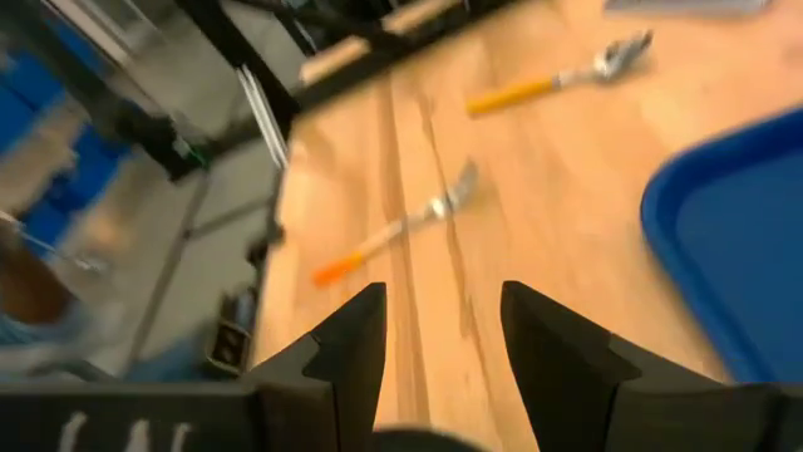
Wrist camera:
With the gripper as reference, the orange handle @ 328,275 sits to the left.
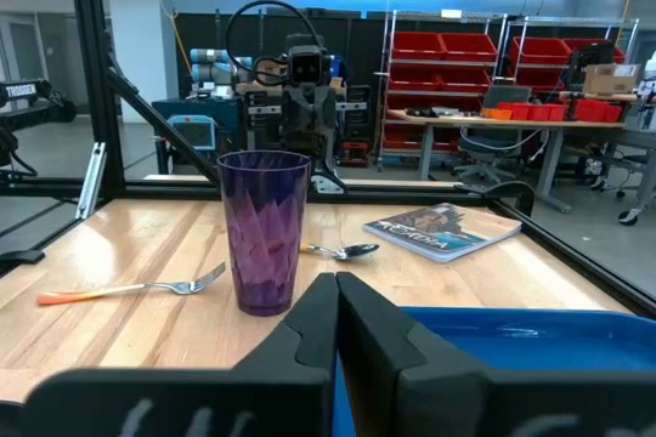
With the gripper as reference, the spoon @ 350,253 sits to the right.
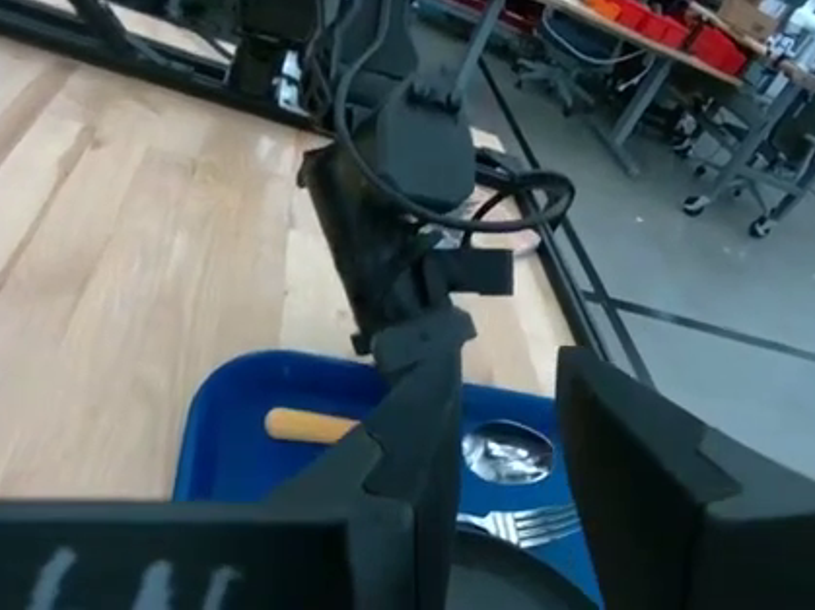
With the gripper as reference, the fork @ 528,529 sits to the right.
